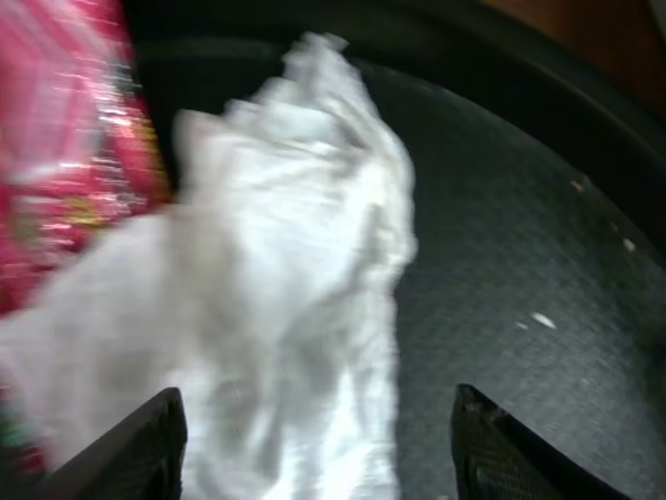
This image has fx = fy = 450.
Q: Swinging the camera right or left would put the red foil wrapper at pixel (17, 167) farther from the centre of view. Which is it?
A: right
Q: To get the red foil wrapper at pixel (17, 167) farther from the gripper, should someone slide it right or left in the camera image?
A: left
